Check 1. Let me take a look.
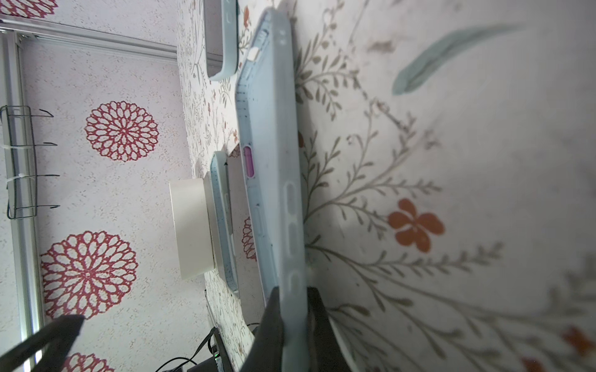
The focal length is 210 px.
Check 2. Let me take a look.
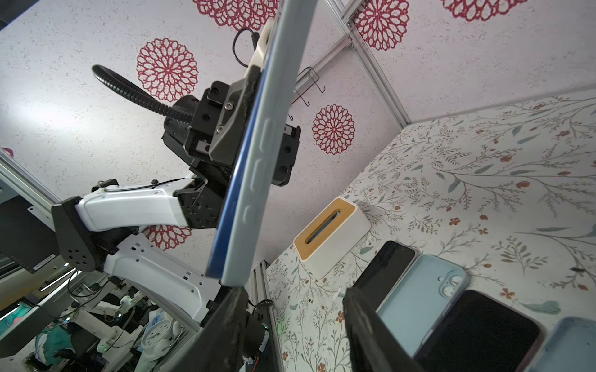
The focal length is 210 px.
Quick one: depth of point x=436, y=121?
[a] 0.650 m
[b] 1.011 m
[a] 0.650 m
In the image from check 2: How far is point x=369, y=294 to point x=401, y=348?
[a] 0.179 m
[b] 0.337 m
[b] 0.337 m
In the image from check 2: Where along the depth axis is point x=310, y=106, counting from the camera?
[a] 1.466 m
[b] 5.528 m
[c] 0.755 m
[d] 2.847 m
[c] 0.755 m
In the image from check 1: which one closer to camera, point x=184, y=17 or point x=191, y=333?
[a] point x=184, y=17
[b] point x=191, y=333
[a] point x=184, y=17
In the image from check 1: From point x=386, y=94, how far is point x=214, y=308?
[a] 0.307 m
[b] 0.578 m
[b] 0.578 m
